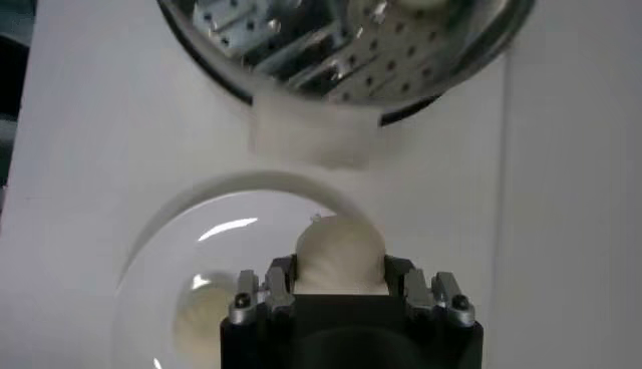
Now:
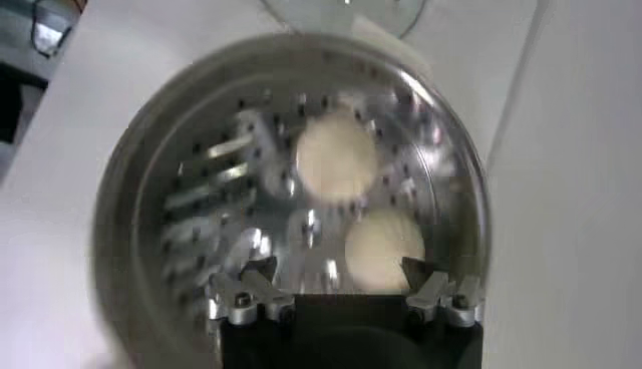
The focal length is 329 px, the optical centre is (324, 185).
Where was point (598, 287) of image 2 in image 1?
out of view
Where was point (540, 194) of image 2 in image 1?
[558, 28]
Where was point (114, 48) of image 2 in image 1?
out of view
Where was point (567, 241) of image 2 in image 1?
[599, 73]
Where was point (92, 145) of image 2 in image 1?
[95, 43]
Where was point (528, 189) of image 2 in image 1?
[544, 25]
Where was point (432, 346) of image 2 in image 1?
on the gripper
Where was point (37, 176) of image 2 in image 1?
[49, 81]
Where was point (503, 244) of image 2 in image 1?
[530, 86]
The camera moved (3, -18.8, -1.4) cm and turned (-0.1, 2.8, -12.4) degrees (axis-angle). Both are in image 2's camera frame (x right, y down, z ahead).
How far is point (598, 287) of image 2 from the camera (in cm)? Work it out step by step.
Same point in image 1: out of view, so can't triangulate
Depth ≈ 60.3 cm
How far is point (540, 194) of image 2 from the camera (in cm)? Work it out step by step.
Same point in image 1: (558, 28)
Lens distortion: small
With the camera's turn undone = (558, 28) rotated by (0.1, -2.8, 12.4) degrees = (562, 83)
Parallax in y = 83 - 194 = -111 px
Pixels from centre = 83 - 185 = -102 px
Depth = (focal length * move down - pixels from centre * move ahead) / parallax = (329 * (-18.8) - (-102) * (-1.4)) / (-111) = (-6185.2 - 142.8) / (-111) = -6328 / (-111) = 57.0 cm
